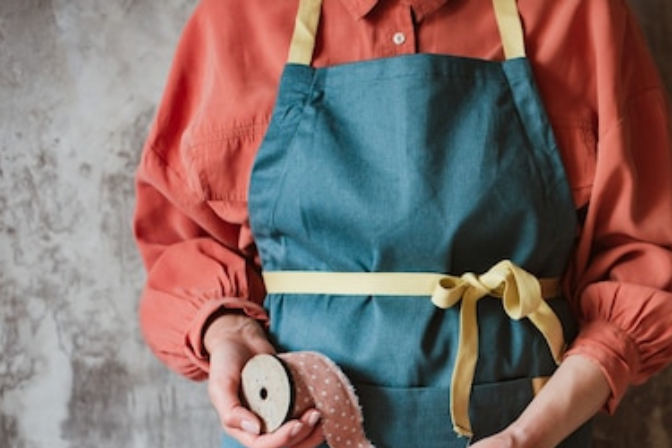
Would you say the yellow ribbon bow is wider than 1.1 ft? Write 1 for yes and 0 for no. -> 0
Width of the shirt cuff at <608, 357> please. -> About 0.3 ft, judging by the image.
Compute the depth of the shirt cuff at <608, 357> in camera coordinates. -> Roughly 5.1 ft.
